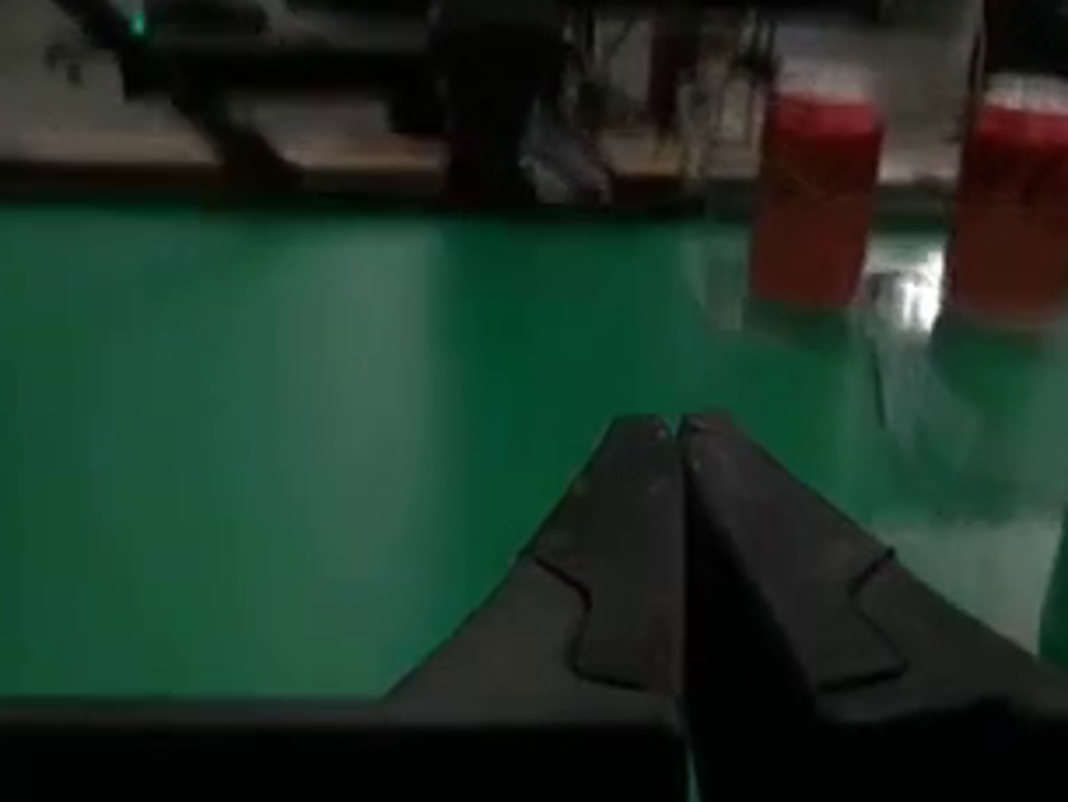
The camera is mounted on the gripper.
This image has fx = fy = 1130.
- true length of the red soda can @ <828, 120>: 5 inches
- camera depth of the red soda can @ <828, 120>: 24 inches
